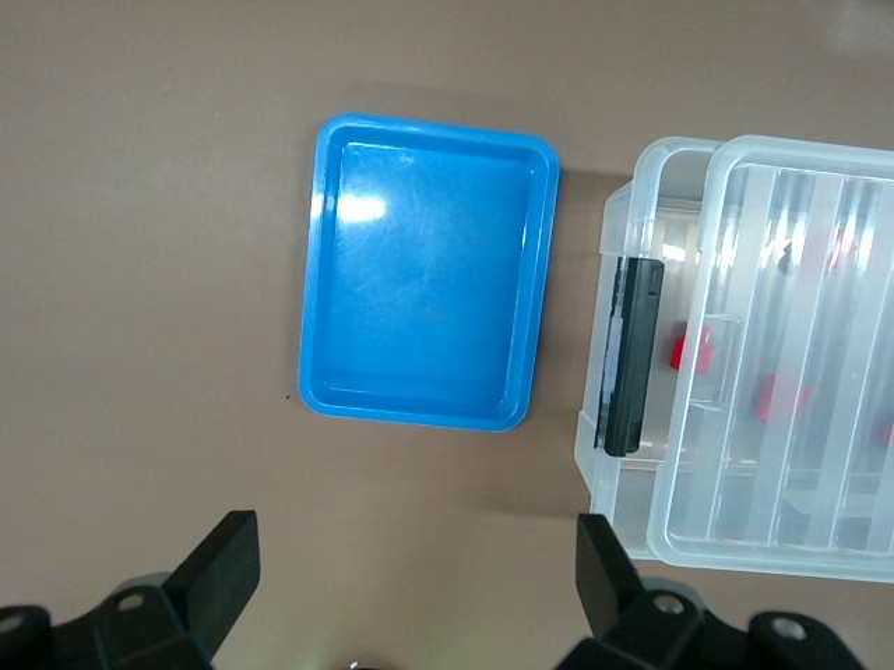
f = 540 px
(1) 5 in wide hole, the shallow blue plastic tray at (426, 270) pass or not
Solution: No
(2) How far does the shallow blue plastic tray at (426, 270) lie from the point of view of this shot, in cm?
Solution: 62.3 cm
